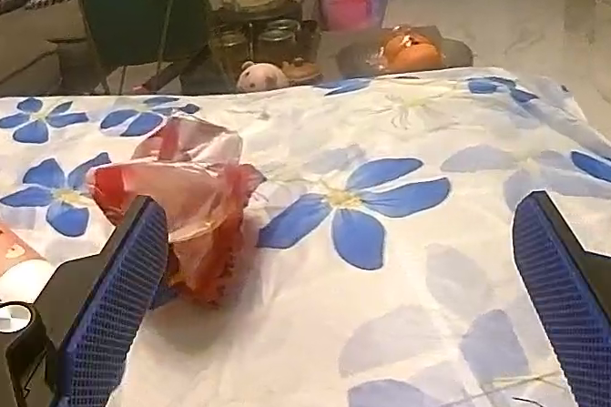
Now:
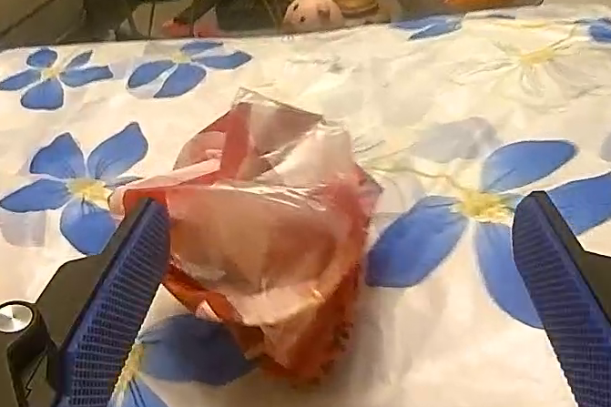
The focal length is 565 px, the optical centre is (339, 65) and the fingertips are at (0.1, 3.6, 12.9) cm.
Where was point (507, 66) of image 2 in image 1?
[388, 111]
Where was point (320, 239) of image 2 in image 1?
[212, 193]
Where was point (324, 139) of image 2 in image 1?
[225, 140]
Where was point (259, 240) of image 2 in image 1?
[176, 198]
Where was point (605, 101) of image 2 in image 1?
[459, 133]
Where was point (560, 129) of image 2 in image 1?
[414, 151]
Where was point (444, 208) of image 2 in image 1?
[317, 201]
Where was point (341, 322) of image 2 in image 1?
[229, 259]
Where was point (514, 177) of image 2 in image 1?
[370, 180]
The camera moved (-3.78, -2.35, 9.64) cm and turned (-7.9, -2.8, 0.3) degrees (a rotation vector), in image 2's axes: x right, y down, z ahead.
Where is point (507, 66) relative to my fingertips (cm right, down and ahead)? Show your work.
Match in image 1: (388, 111)
Lens distortion: small
Without the rotation = (388, 111) rotated by (7.9, 2.8, -0.3) degrees = (416, 33)
Shift in x = 416 − 507 = -91 px
Pixels from centre = 416 − 339 = 77 px
Depth = (focal length × move right − pixels from centre × move ahead) / shift = (565 × (-3.78) − 77 × 9.64) / (-91) = (-2135.7 − 742.28) / (-91) = -2877.98 / (-91) = 31.6 cm
Right of the camera ≈ 9.7 cm
Down from the camera ≈ 0.1 cm
From the fingertips = (right, down, depth) − fingertips = (9.7, 0.1, 31.6) − (0.1, 3.6, 12.9) = (9.6, -3.5, 18.7) cm
Would the fingertips close on that exact spot? no
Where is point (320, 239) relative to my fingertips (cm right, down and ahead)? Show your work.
Match in image 1: (212, 193)
Lens distortion: small
Without the rotation = (212, 193) rotated by (7.9, 2.8, -0.3) degrees = (244, 113)
Shift in y = 113 − 239 = -126 px
Pixels from centre = 113 − 65 = 48 px
Depth = (focal length × move down − pixels from centre × move ahead) / shift = (565 × (-2.35) − 48 × 9.64) / (-126) = (-1327.75 − 462.72) / (-126) = -1790.47 / (-126) = 14.2 cm
Right of the camera = (x − centre x) × depth / focal length = (320 − 339) × 14.2 / 565 = -0.5 cm
Down from the camera = (y − centre y) × depth / focal length = (239 − 65) × 14.2 / 565 = 4.4 cm
From the fingertips = (right, down, depth) − fingertips = (-0.5, 4.4, 14.2) − (0.1, 3.6, 12.9) = (-0.6, 0.8, 1.3) cm
Would the fingertips close on that exact spot? maybe
